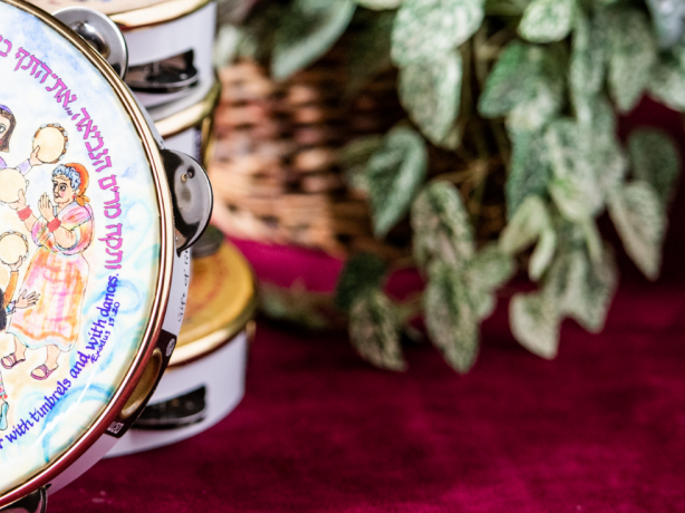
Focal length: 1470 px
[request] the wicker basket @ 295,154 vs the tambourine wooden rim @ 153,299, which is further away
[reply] The wicker basket
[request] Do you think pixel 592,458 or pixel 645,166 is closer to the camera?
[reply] Pixel 592,458
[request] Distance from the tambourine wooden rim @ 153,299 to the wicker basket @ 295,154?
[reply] 0.26 meters
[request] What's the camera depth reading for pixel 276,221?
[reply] 0.85 meters
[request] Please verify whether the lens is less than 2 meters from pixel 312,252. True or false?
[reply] True
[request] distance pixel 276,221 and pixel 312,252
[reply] 0.03 meters
